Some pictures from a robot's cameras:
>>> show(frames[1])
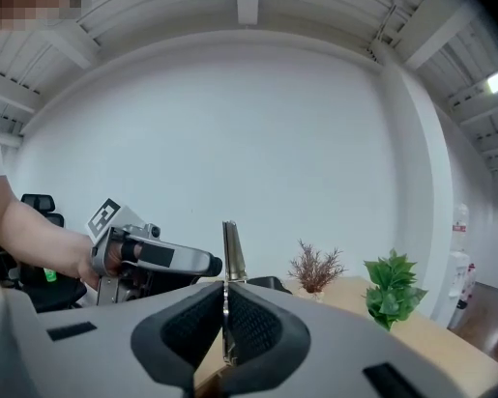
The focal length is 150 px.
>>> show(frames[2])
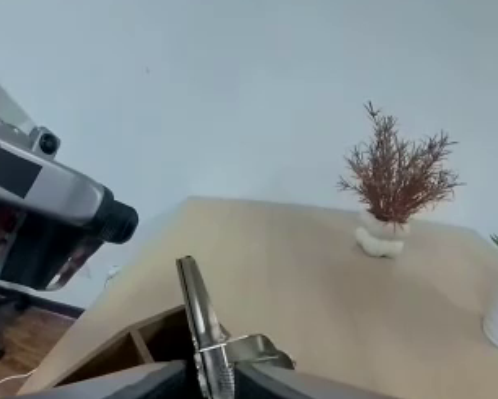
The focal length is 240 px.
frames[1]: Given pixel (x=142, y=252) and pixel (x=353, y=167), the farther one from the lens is pixel (x=353, y=167).
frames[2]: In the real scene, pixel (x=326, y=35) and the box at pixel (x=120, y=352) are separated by 0.786m, point to point.
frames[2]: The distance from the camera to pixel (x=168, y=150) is 0.736m.
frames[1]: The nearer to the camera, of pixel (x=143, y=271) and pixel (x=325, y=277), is pixel (x=143, y=271).
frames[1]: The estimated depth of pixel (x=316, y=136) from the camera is 0.875m.
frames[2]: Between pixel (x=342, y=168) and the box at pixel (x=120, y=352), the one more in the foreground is the box at pixel (x=120, y=352).
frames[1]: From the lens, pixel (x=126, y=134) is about 0.794m away.
